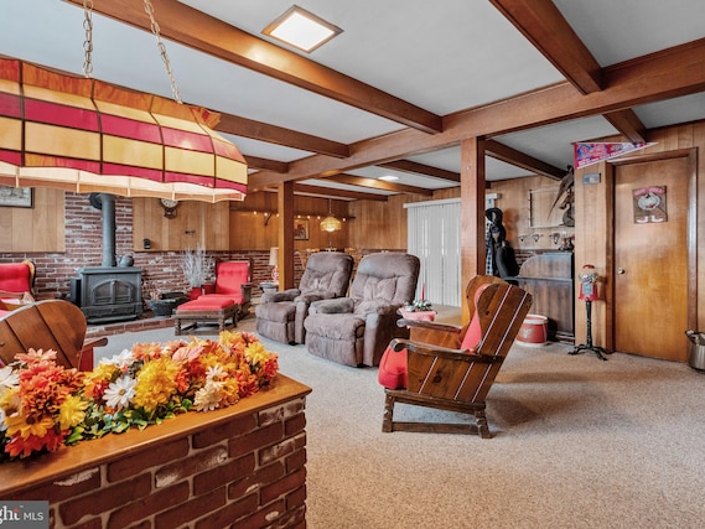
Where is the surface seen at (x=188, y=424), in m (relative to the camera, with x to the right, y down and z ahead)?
(-0.44, 0.43, 1.04)

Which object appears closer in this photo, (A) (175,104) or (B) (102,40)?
(A) (175,104)

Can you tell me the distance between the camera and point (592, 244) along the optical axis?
424 centimetres

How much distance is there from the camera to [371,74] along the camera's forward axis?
9.00 ft

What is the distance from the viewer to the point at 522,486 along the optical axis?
72.9 inches

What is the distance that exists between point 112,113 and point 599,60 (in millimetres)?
2871

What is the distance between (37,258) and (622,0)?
6.97 metres

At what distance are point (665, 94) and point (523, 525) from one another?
8.82ft

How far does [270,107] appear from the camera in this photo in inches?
133

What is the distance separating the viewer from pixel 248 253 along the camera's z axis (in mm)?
7919

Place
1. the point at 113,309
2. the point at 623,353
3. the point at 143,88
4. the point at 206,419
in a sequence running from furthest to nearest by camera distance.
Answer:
1. the point at 113,309
2. the point at 623,353
3. the point at 143,88
4. the point at 206,419

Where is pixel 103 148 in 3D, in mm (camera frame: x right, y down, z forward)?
(-689, -323, 1071)

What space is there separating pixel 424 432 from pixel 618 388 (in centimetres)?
189

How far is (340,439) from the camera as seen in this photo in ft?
7.68

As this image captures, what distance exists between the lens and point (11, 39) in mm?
2297

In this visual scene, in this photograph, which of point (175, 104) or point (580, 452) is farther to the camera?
point (580, 452)

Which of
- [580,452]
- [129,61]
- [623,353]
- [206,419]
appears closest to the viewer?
[206,419]

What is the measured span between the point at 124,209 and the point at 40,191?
1055 millimetres

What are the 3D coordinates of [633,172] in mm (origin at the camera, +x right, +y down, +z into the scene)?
(3047, -993, 4086)

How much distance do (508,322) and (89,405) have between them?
2.10 metres

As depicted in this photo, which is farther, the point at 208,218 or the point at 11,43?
the point at 208,218

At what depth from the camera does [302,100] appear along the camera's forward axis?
3.24 meters

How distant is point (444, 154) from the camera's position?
498cm
